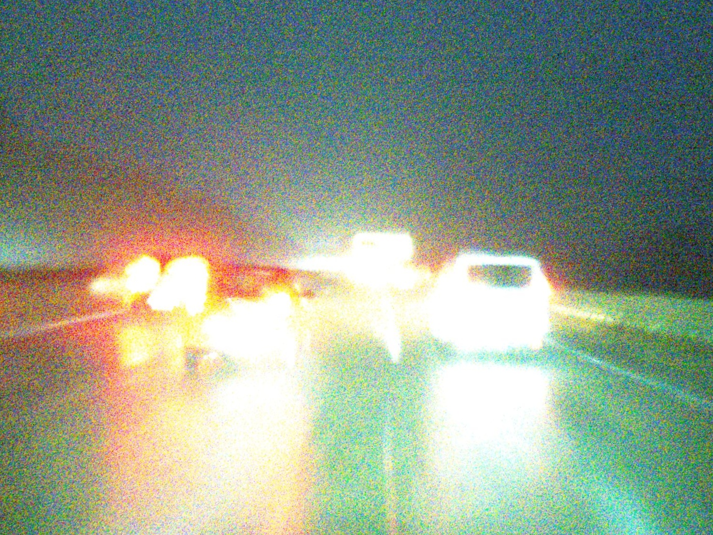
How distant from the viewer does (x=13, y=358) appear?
13038mm

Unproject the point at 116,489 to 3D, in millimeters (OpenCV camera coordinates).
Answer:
(-1652, 1459, 5803)

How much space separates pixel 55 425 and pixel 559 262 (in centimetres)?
825

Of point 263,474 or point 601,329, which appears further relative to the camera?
point 601,329

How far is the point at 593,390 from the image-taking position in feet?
36.7

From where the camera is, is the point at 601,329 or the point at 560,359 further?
the point at 601,329

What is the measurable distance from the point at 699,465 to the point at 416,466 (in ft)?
7.73

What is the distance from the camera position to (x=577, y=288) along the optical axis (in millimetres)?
13234

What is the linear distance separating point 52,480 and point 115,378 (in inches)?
202

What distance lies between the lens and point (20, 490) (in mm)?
5736

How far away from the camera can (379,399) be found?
9.92 m

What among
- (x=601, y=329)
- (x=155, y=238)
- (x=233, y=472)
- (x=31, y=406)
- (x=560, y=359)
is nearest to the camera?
(x=233, y=472)

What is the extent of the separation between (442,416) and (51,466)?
159 inches

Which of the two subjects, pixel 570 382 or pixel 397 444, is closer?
pixel 397 444

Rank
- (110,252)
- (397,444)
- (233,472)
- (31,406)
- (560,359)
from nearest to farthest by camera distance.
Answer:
(233,472), (397,444), (31,406), (560,359), (110,252)

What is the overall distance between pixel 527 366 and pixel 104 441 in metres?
7.95

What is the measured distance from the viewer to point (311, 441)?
748 cm

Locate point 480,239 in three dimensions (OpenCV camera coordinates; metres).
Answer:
(1.96, -0.42, 13.10)

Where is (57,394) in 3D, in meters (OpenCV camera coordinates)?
(-3.42, 1.39, 9.67)

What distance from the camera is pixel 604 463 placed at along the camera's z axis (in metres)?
6.71

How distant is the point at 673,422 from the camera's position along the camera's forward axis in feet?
29.2

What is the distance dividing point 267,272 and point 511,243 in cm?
430

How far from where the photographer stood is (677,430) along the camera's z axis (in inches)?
328
